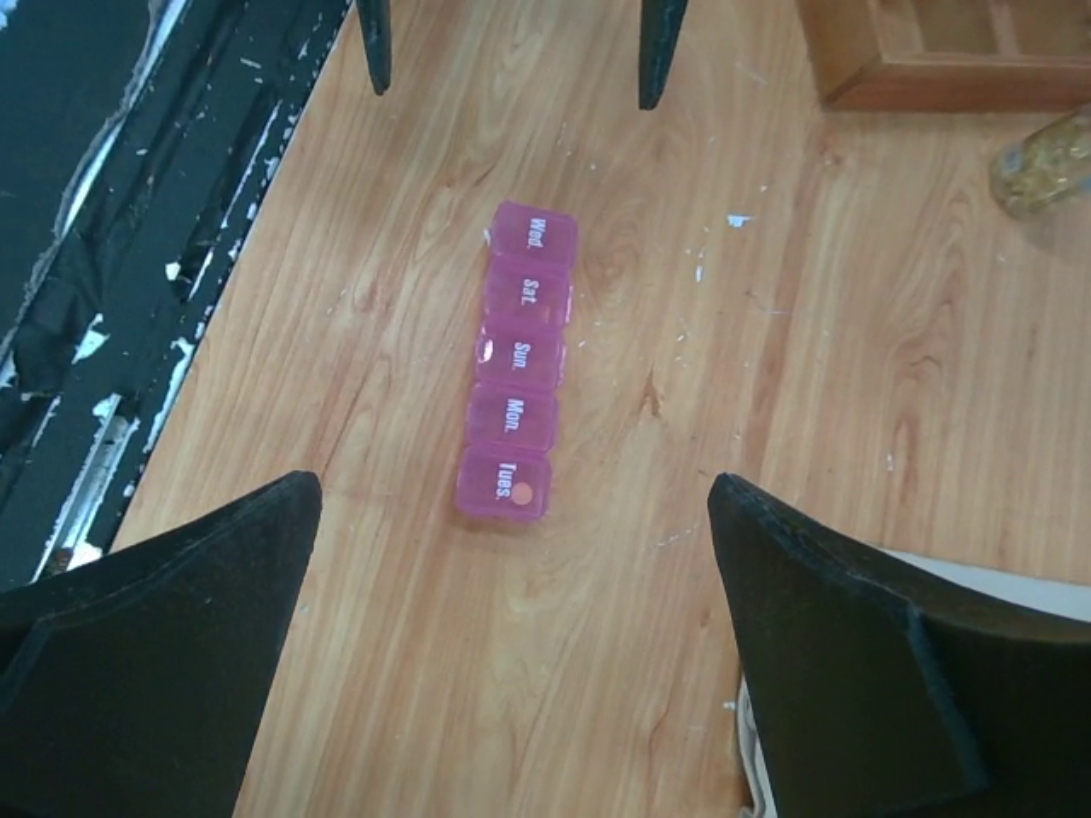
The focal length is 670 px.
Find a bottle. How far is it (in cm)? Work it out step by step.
Pixel: (1040, 171)
Opposite edges: (1033, 135), (1067, 198)
Apparent size = sqrt((1067 - 1033)^2 + (198 - 135)^2) = 72 px
True size: about 4.3 cm
Distance = focal length * true size / apparent size = 670 * 4.3 / 72 = 40.0 cm
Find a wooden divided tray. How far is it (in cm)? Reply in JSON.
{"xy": [883, 55], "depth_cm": 35.1}
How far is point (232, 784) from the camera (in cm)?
11.2
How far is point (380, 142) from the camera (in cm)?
31.3
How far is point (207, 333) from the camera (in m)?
0.279
